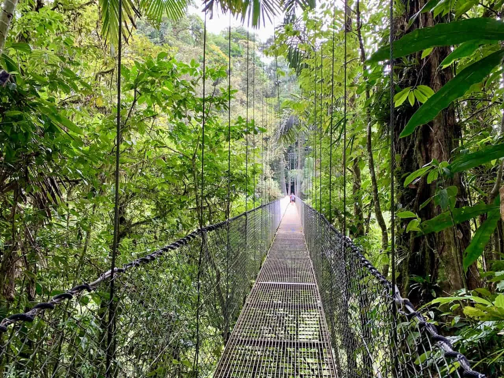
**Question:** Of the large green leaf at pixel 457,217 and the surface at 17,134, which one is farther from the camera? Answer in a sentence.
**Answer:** From the camera's viewpoint, the farther of the surface at 17,134 and the large green leaf at pixel 457,217 is the surface at 17,134.

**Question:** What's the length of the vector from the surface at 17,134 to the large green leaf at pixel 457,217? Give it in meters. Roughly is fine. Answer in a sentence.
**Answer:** The segment joining the surface at 17,134 and the large green leaf at pixel 457,217 has a length of 2.8 m.

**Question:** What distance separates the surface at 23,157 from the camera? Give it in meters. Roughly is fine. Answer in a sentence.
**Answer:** Measured from the camera, the surface at 23,157 is 2.7 m away.

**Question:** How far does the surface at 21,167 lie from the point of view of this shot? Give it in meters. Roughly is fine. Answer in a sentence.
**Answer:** The picture puts the surface at 21,167 at a depth of 2.7 m.

